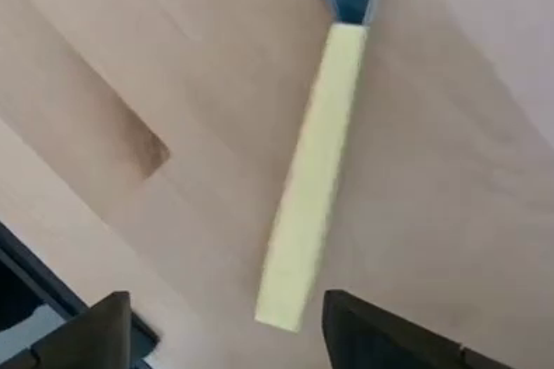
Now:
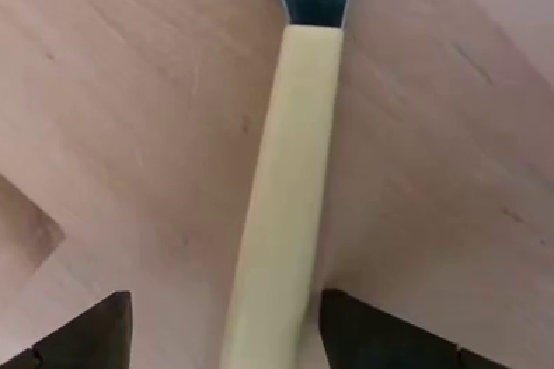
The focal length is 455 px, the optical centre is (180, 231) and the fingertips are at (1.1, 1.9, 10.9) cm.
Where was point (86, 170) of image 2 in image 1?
[192, 112]
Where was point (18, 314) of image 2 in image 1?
[127, 214]
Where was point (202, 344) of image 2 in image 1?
[254, 238]
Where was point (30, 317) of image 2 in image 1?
[136, 217]
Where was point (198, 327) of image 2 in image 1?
[252, 223]
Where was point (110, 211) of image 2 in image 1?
[204, 140]
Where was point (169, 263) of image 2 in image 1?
[238, 181]
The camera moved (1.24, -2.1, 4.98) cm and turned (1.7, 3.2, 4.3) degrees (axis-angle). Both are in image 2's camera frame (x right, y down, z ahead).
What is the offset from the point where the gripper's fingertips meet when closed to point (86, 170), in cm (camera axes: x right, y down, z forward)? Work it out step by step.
Same point in image 1: (192, 112)
Lens distortion: small
With the camera's turn undone = (192, 112) rotated by (-1.7, -3.2, -4.3) degrees = (158, 127)
Parallax in x = 158 - 86 = 72 px
Pixels from centre = 158 - 180 = -22 px
Depth = (focal length × move right - pixels from centre × move ahead) / parallax = (455 × 1.24 - (-22) × 4.98) / 72 = (564.2 - (-109.56)) / 72 = 673.76 / 72 = 9.4 cm
Right of the camera = (x - centre x) × depth / focal length = (86 - 180) × 9.4 / 455 = -1.9 cm
Down from the camera = (y - centre y) × depth / focal length = (170 - 231) × 9.4 / 455 = -1.3 cm
From the fingertips = (right, down, depth) - fingertips = (-1.9, -1.3, 9.4) - (1.1, 1.9, 10.9) = (-3.0, -3.2, -1.5) cm
If I closed now, would that point be between the fingertips? no
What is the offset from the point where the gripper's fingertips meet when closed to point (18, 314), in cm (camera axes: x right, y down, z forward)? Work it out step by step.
Same point in image 1: (127, 214)
Lens distortion: small
With the camera's turn undone = (127, 214) rotated by (-1.7, -3.2, -4.3) degrees = (100, 232)
Parallax in x = 100 - 18 = 82 px
Pixels from centre = 100 - 180 = -80 px
Depth = (focal length × move right - pixels from centre × move ahead) / parallax = (455 × 1.24 - (-80) × 4.98) / 82 = (564.2 - (-398.4)) / 82 = 962.6 / 82 = 11.7 cm
Right of the camera = (x - centre x) × depth / focal length = (18 - 180) × 11.7 / 455 = -4.2 cm
Down from the camera = (y - centre y) × depth / focal length = (314 - 231) × 11.7 / 455 = 2.1 cm
From the fingertips = (right, down, depth) - fingertips = (-4.2, 2.1, 11.7) - (1.1, 1.9, 10.9) = (-5.3, 0.2, 0.8) cm
If I closed now, would that point be between the fingertips? no
